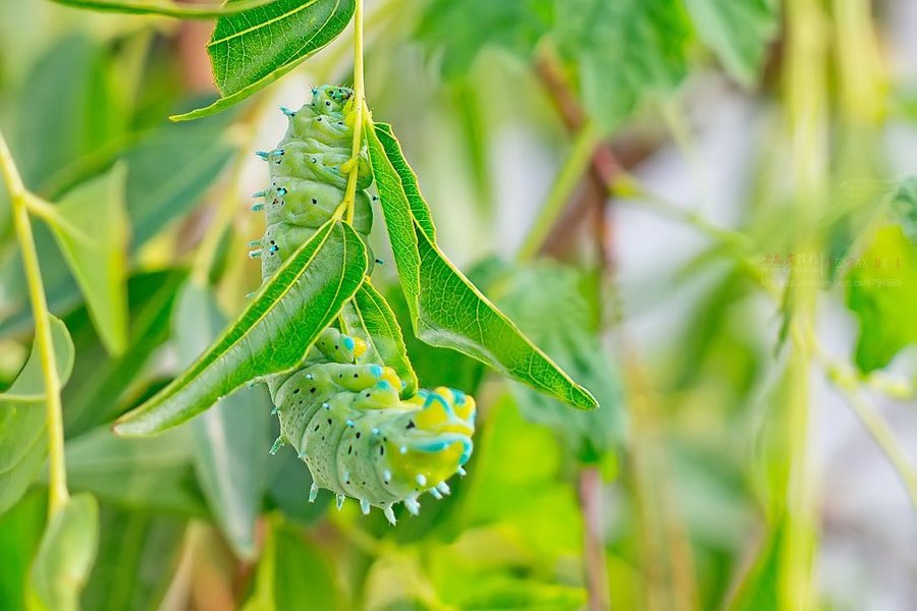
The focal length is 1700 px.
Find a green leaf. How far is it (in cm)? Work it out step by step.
Pixel: (452, 289)
Edge pixels: (367, 130), (579, 407)
Apparent span = sqrt((579 - 367)^2 + (407 - 130)^2) = 349 px
Real span ≈ 6.2 cm
Distance from the camera = focal length * real span / apparent span = 1700 * 6.2 / 349 = 30.2 cm
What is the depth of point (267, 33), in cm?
30.6
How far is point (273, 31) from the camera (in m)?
0.31
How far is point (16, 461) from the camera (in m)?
0.35
